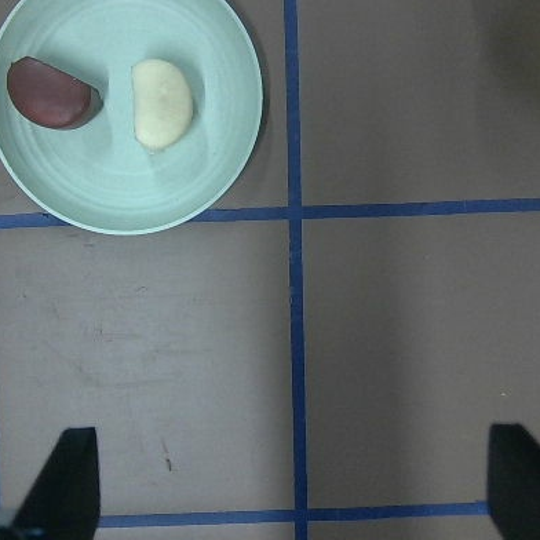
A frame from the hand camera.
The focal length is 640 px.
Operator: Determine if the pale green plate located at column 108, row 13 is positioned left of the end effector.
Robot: Yes
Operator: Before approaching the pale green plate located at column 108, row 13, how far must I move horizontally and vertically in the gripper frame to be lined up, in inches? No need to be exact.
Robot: Left: 4 inches; up: 7 inches
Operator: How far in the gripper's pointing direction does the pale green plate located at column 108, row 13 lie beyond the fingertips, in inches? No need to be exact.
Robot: 13 inches
